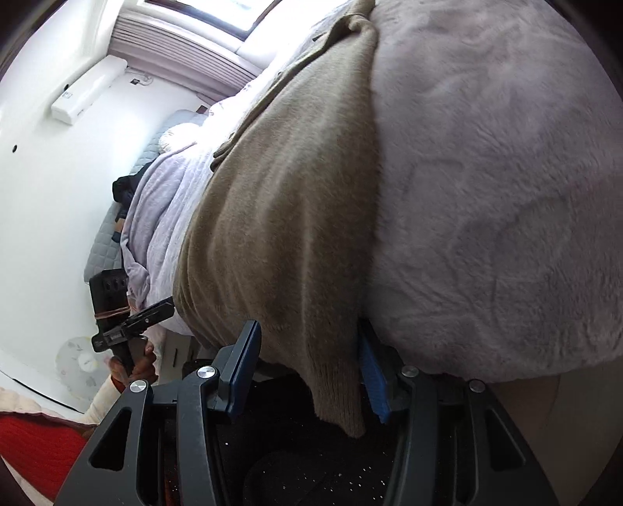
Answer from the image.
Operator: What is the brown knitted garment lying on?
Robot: The brown knitted garment is lying on the bed, over a fluffy pale greyish-purple blanket.
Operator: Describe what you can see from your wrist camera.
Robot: The view is tilted and shows a bedroom with a bed covered in a fluffy pale greyish-purple blanket, with a brown knitted garment draped over its edge between your two dark gripper jaws. On the left, someone's hand holds another black gripper-like device, and a white air conditioner hangs on the white wall. Near the top there is a window with a gathered curtain beside it.
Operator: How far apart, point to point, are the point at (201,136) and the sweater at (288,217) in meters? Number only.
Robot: 1.588
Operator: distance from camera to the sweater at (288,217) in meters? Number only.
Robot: 0.111
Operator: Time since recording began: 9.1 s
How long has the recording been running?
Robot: The recording has been running for 9.1 seconds.
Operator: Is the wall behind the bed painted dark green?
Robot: No, the wall is white.
